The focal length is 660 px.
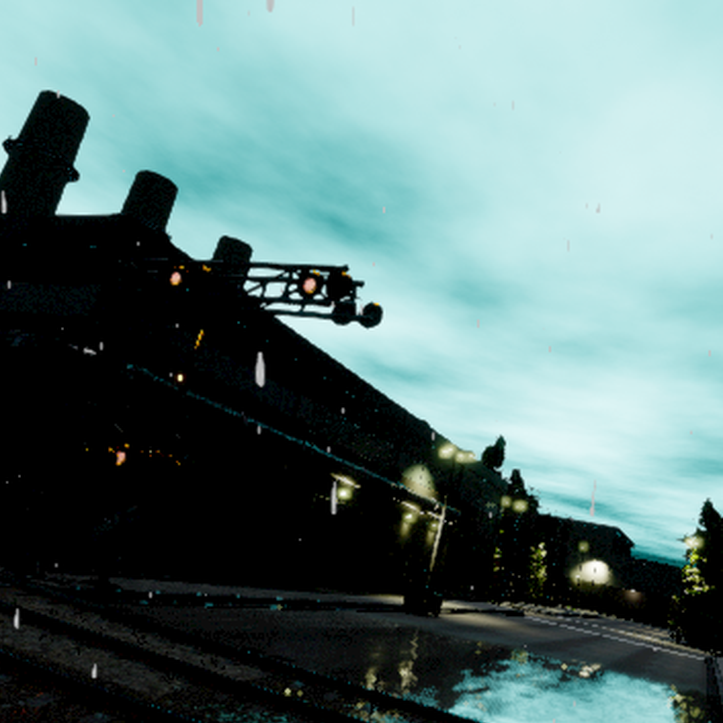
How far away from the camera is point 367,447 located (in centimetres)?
3723

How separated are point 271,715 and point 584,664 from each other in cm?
2026

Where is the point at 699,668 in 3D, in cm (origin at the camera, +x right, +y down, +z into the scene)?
(2000, 1826, 3488)

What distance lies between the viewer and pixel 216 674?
1068cm

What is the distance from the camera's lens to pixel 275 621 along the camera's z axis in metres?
20.4

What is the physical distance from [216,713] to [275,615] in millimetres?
12798

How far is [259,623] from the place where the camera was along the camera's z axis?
1937cm

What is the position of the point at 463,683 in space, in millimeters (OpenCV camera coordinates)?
(2663, 8178, 15867)

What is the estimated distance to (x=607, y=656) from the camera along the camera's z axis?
102 feet

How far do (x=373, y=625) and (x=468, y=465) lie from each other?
26.6 metres

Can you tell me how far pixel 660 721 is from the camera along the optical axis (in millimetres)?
15480

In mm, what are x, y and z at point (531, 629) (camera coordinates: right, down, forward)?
(10742, 16845, 38644)

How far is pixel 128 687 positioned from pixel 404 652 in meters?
10.9

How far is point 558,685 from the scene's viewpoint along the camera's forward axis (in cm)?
1843

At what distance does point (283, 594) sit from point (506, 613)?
96.5 ft

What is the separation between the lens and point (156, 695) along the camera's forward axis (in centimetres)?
1002

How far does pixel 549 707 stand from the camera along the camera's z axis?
14706 millimetres
